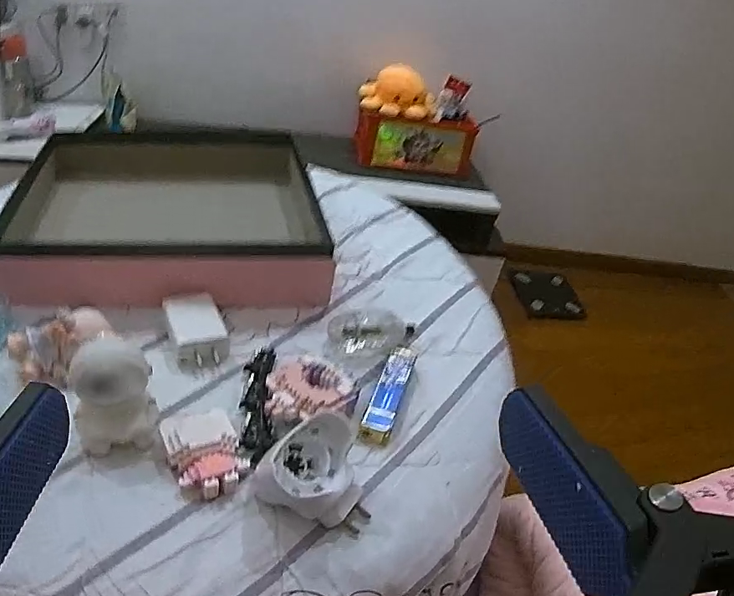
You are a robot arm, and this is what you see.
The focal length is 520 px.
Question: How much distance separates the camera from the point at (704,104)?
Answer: 163 centimetres.

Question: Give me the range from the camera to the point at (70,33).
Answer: 121 centimetres.

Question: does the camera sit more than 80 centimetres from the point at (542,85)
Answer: Yes.

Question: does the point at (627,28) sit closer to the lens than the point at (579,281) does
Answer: Yes.

